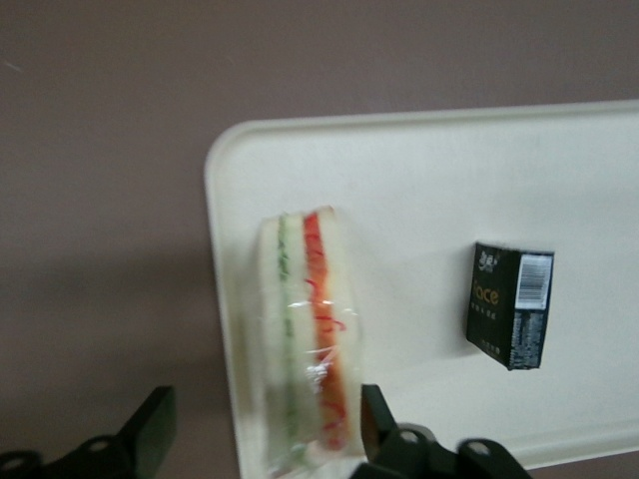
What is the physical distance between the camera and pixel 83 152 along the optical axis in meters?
0.25

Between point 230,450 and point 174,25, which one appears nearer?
point 174,25

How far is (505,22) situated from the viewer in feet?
0.90

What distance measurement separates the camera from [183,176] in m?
0.25

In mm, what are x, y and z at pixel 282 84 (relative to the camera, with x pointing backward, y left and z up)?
(-258, 27, 107)

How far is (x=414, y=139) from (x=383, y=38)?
7.1 centimetres

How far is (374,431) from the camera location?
12.0cm

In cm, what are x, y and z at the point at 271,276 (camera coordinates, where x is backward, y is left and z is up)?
(-21.4, 2.8, -1.8)

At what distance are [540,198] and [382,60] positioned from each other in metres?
0.15

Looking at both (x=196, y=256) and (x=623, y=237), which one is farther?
(x=623, y=237)

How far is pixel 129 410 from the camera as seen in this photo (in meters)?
0.26

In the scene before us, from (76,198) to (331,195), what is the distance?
0.17m

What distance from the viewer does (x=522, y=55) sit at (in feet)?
0.91

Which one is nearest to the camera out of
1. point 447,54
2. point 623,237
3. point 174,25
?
point 174,25

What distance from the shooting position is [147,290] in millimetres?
257

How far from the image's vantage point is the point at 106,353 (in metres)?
0.26

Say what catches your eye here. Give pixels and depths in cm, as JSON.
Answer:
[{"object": "small black box", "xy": [510, 304], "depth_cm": 22.7}, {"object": "cream tray", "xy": [450, 180], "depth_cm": 27.5}, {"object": "sandwich", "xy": [305, 329], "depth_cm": 19.1}]

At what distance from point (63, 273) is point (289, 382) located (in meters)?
0.17
